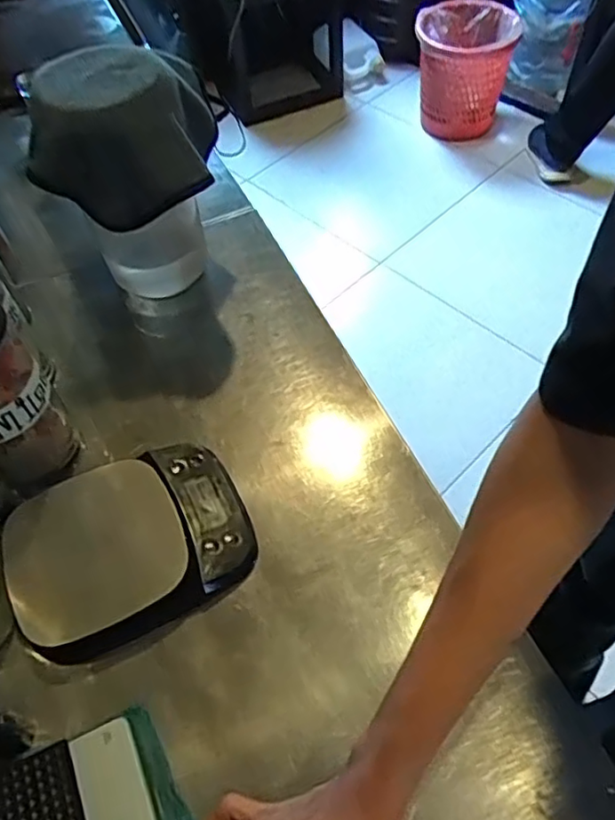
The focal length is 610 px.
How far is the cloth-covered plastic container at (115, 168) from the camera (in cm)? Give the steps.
Edge pixels: (131, 45), (131, 295)
Actual span ~ 26.2 cm
Apparent span = 295 - 45 = 250 px
Depth = focal length * actual span / apparent span = 610 * 26.2 / 250 = 63.9 cm
